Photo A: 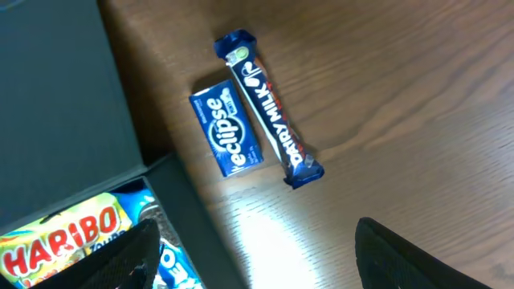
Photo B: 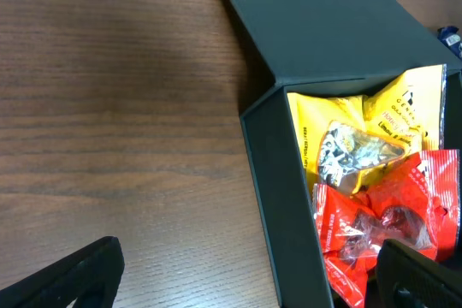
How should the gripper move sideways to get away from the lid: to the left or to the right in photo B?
left
